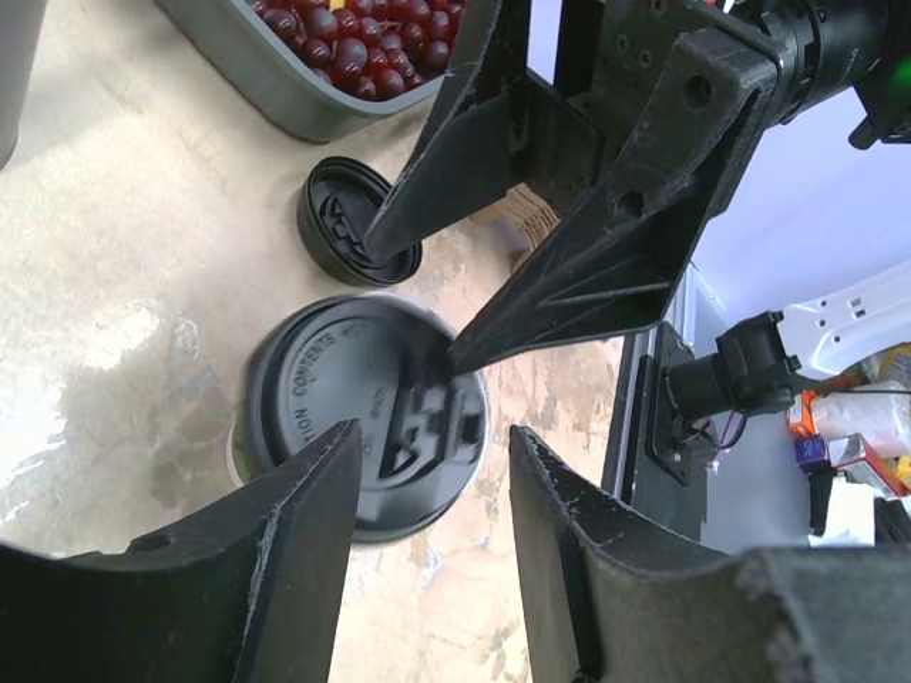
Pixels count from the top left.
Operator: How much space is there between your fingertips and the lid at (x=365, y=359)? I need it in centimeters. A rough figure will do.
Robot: 6cm.
